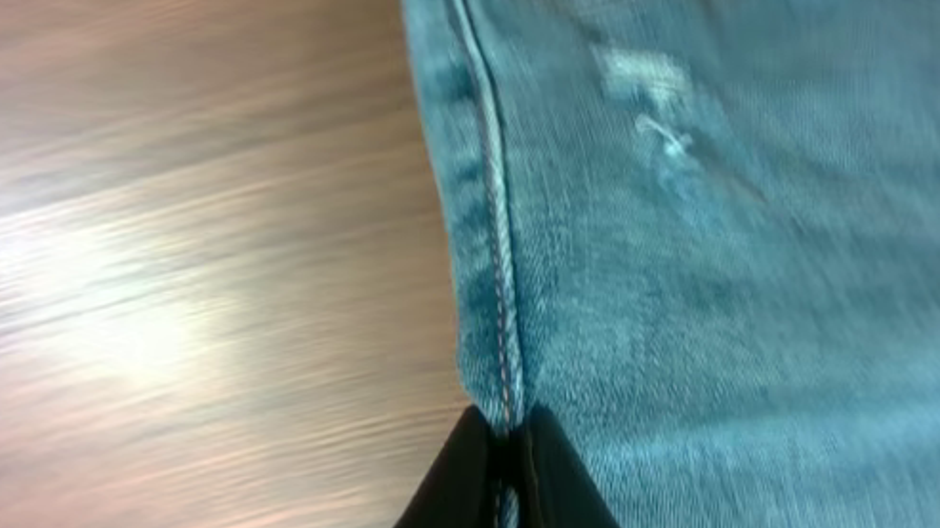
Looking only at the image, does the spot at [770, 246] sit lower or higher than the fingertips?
The spot at [770, 246] is higher in the image.
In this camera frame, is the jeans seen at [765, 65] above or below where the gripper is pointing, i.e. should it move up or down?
Judging by the wrist camera, the tool tip reaches alignment with the jeans by moving up.
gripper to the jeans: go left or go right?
To bring the tool in line with the jeans, nudge it right.
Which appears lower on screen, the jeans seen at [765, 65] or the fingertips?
In the shot, the fingertips appear lower than the jeans seen at [765, 65].
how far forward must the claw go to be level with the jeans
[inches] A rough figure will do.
In the gripper's forward direction, the gap from the tips to the jeans measures 6 inches.
